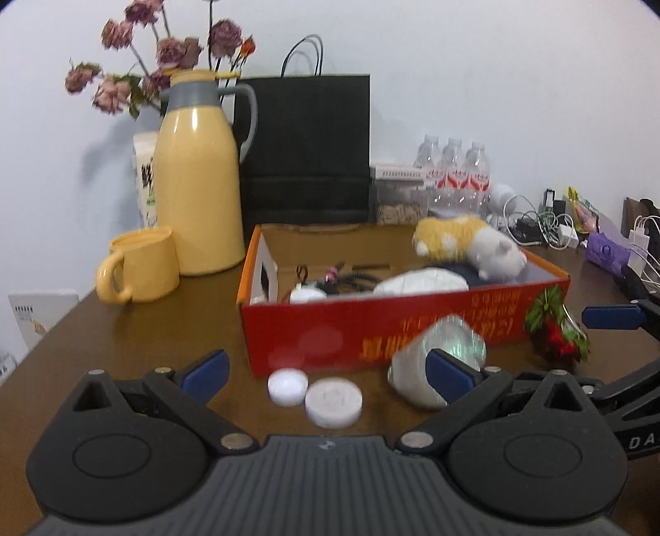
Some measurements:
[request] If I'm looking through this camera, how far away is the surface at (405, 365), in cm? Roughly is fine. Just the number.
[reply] 20
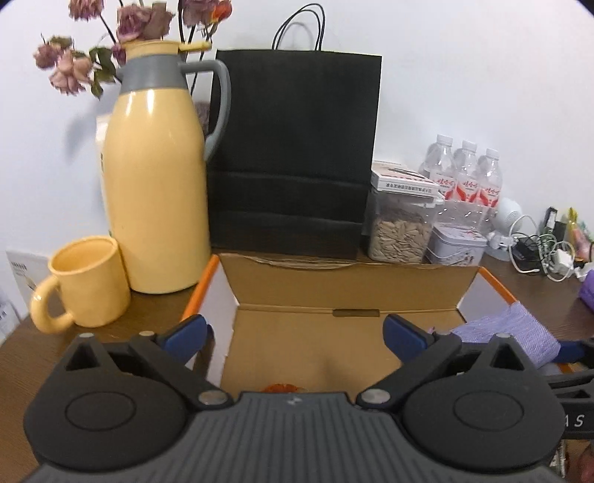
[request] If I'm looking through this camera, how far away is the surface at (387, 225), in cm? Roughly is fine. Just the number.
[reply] 42
